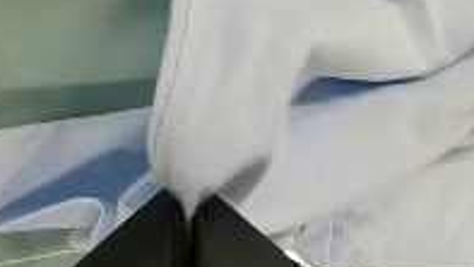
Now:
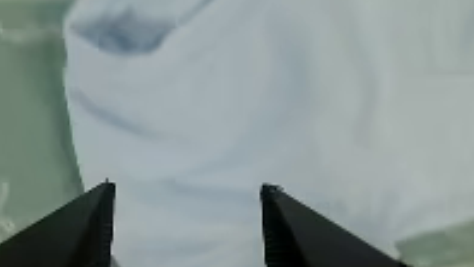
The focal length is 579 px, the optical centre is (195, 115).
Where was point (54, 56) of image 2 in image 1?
out of view
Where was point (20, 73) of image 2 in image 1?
out of view
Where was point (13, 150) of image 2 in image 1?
out of view
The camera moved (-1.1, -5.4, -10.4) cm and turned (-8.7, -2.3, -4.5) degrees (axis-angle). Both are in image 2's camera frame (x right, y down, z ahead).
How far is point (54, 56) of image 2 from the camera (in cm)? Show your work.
Same point in image 1: out of view, so can't triangulate
Depth by eye: about 29.3 cm
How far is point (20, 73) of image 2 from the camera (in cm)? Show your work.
Same point in image 1: out of view, so can't triangulate
Depth by eye: about 28.9 cm
